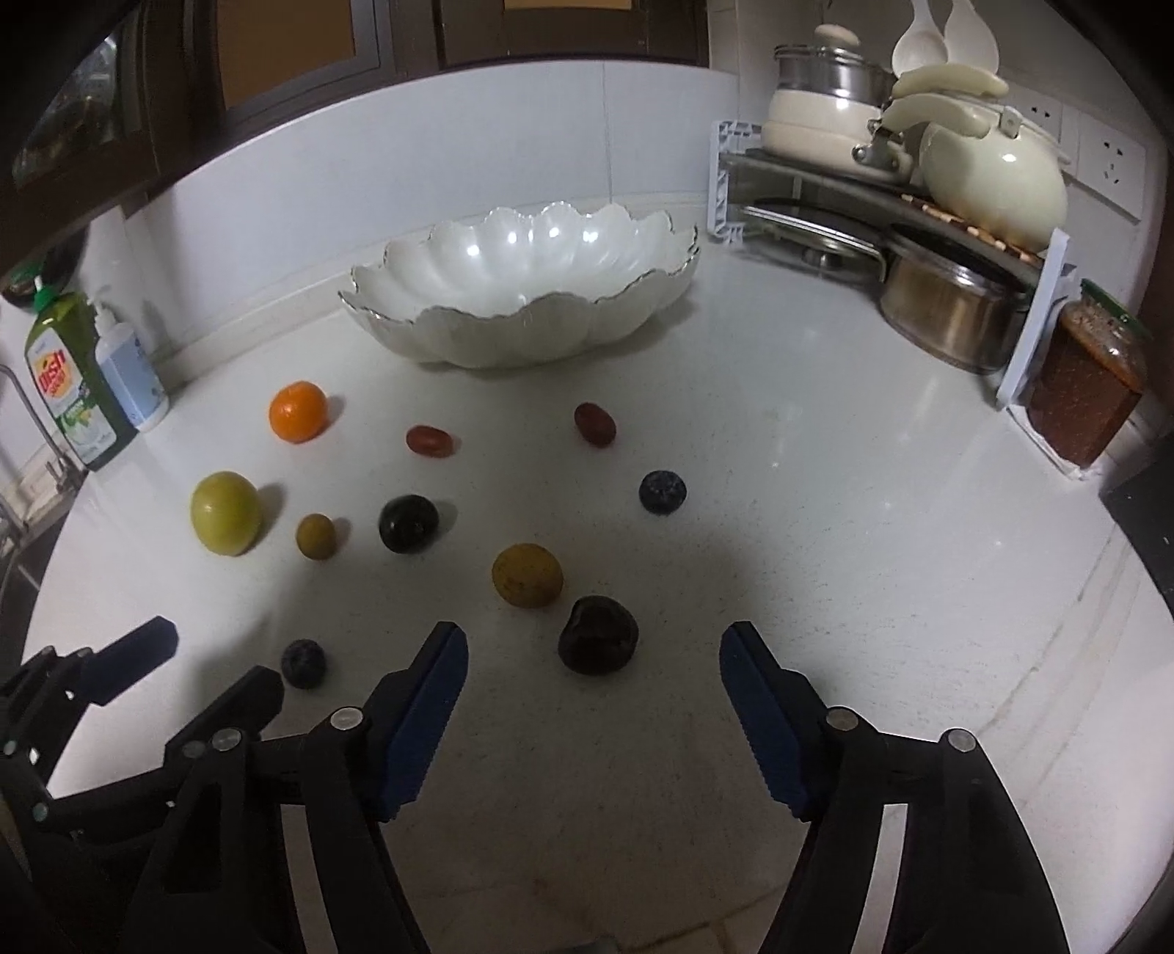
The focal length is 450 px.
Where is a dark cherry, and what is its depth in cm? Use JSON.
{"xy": [595, 635], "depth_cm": 15.0}
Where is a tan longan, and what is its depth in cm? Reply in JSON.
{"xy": [527, 574], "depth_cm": 16.8}
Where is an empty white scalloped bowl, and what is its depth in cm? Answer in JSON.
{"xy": [411, 293], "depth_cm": 35.7}
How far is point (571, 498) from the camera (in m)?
0.220
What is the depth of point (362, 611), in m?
0.181
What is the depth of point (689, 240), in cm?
30.5
